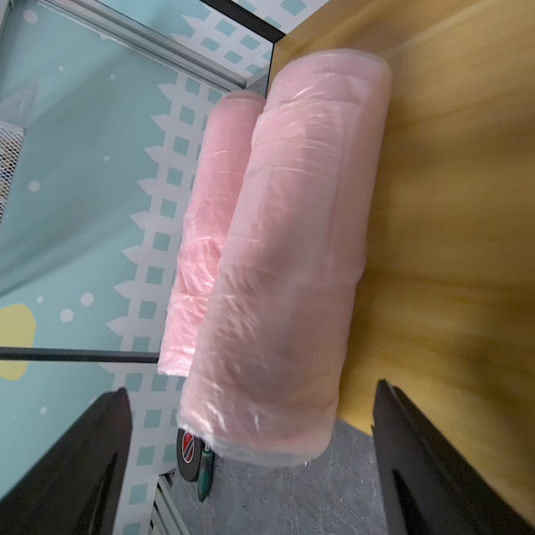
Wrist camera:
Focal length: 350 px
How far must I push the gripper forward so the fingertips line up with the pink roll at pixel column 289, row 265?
0.043 meters

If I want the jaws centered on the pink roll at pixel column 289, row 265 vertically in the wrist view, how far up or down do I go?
0.018 meters up

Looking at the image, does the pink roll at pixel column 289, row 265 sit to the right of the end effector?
yes

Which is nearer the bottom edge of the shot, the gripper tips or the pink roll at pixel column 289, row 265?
the gripper tips

